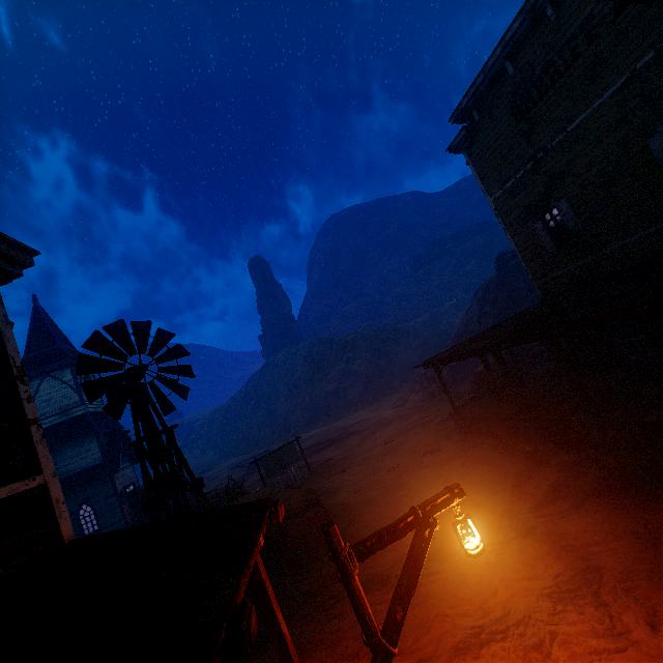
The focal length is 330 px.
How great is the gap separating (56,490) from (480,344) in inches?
478

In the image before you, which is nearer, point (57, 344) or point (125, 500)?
point (125, 500)

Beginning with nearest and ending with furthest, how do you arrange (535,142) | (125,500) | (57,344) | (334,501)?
(535,142)
(334,501)
(125,500)
(57,344)

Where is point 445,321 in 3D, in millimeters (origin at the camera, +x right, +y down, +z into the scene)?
(19683, -1692, 57000)

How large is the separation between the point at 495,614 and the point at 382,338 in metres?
46.8

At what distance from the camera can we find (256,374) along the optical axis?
75.8m

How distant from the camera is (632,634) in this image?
4.50 m

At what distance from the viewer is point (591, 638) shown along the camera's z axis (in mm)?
4660

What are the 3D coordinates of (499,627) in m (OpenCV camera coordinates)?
(2.76, 4.85, 5.43)

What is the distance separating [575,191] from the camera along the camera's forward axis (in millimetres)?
11078

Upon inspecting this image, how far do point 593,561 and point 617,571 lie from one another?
400 millimetres

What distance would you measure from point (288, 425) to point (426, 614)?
43495mm

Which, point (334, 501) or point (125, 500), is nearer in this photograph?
point (334, 501)

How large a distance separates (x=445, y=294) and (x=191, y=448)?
6030 cm

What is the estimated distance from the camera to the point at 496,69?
11891 mm

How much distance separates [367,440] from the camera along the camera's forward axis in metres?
22.6

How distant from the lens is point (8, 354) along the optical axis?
4.03 meters

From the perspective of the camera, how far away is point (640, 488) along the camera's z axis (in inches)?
280

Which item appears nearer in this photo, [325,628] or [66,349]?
[325,628]

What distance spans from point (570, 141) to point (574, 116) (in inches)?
26.9

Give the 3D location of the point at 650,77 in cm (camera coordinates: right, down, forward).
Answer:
(822, -656, 855)

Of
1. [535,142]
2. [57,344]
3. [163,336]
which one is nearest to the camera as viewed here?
[163,336]

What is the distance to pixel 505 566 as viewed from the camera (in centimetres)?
666
